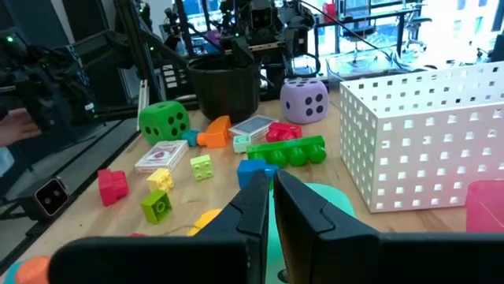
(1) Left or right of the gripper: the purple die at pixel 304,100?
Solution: right
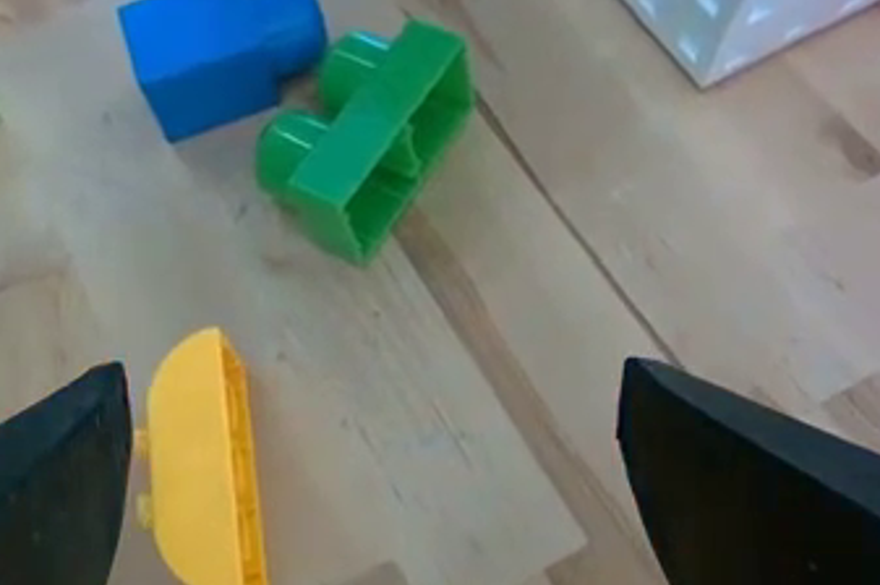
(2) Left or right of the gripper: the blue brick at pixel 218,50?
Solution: left
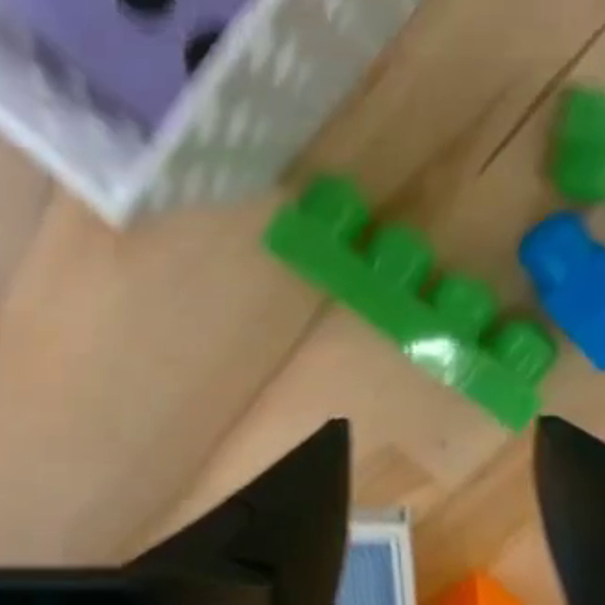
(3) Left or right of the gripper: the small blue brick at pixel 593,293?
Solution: right
